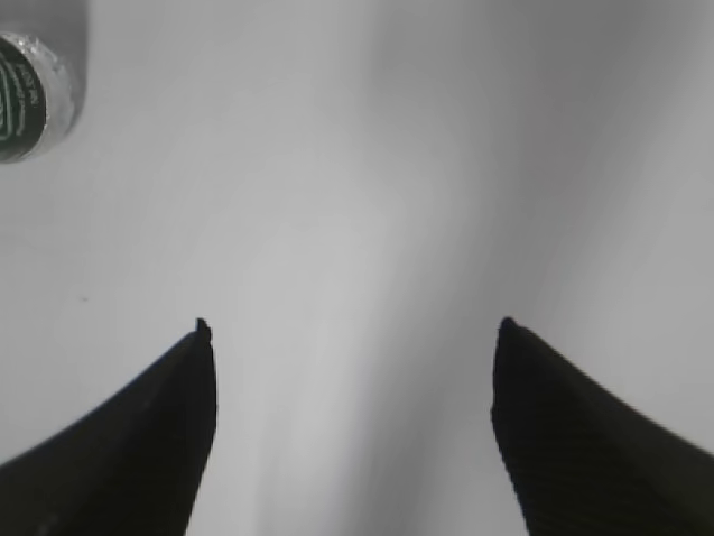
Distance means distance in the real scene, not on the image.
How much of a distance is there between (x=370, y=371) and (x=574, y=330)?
0.109m

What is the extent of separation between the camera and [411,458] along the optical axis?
320 millimetres

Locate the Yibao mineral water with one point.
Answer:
(30,93)

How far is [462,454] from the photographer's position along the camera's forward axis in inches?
12.37

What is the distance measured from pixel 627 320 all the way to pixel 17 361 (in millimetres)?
345

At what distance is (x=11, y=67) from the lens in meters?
0.221

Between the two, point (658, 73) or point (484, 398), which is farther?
point (484, 398)

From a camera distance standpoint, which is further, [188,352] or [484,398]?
[484,398]

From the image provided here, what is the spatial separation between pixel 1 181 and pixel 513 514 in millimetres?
339

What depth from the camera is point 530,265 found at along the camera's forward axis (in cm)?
27.4

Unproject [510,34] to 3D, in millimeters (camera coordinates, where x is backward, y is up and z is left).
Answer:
(-242, 104, -68)

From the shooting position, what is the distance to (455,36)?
0.805ft

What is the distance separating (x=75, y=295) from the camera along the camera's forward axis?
316 mm

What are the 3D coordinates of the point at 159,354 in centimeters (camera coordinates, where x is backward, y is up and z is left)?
(-32.1, -5.0, 11.4)

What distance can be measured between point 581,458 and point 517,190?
7.80 inches

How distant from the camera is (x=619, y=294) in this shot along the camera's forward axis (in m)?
0.273

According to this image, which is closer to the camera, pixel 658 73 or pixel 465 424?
pixel 658 73

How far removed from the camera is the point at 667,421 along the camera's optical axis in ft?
0.953
